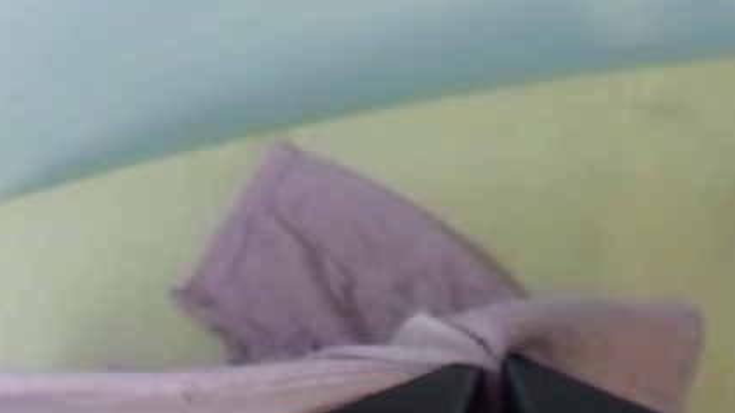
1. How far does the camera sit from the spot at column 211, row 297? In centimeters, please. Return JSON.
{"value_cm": 43.7}
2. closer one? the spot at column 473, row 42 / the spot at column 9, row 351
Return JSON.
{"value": "spot at column 473, row 42"}
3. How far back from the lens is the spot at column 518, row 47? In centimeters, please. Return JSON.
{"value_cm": 43.8}
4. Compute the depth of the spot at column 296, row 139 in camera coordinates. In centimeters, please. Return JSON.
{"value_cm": 47.7}
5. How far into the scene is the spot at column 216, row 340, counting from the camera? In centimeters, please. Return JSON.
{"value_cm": 41.7}
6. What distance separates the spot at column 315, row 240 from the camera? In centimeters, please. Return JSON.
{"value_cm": 42.0}
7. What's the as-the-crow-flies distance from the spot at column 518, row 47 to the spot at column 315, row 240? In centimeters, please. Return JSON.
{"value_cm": 21.1}
